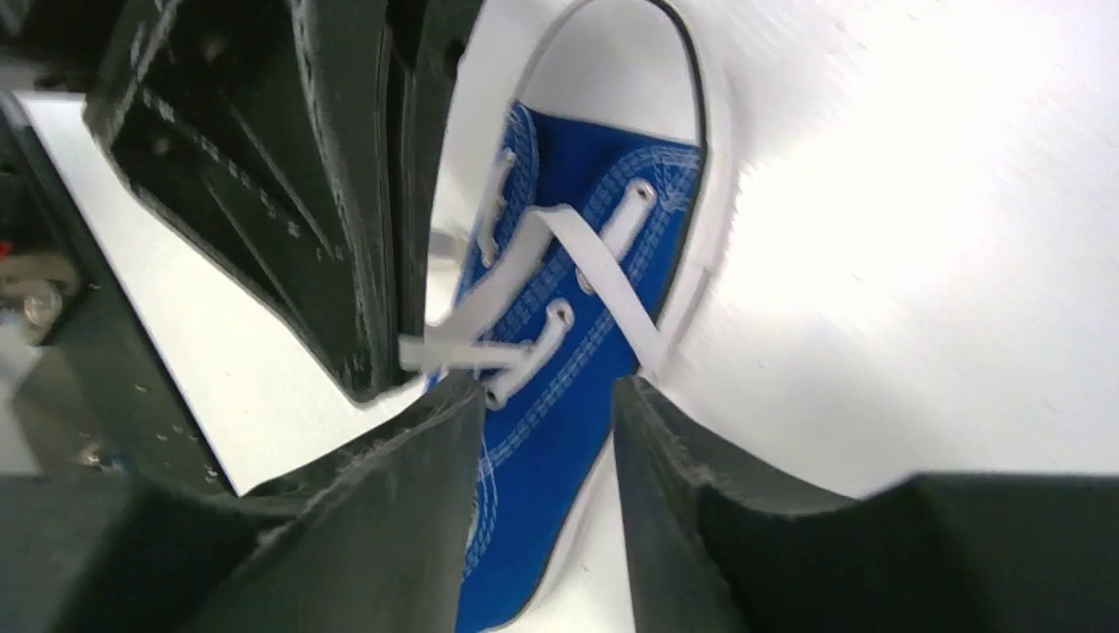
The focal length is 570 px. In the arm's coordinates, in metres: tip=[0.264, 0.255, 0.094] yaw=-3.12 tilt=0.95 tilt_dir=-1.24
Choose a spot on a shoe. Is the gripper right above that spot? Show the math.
Shoe: at (599, 231)
Spot straight below the gripper: (599, 370)
Offset right in the image: about 0.000 m
Offset up in the image: about 0.046 m
Image right, in the arm's axes = (cos(yaw), sin(yaw)) = (cos(-3.12), sin(-3.12)) = (-1.000, -0.022)
Image up, in the arm's axes = (-sin(yaw), cos(yaw)) = (0.022, -1.000)
Move = offset right * image right + offset up * image up = 0.000 * (-1.000, -0.022) + 0.046 * (0.022, -1.000) = (0.001, -0.046) m
New position = tip + move = (0.264, 0.255) + (0.001, -0.046) = (0.265, 0.209) m
Distance to move = sqrt(0.001^2 + (-0.046)^2) = 0.046 m
Lined up (within 0.02 m)? 0.046 >= 0.02, so no
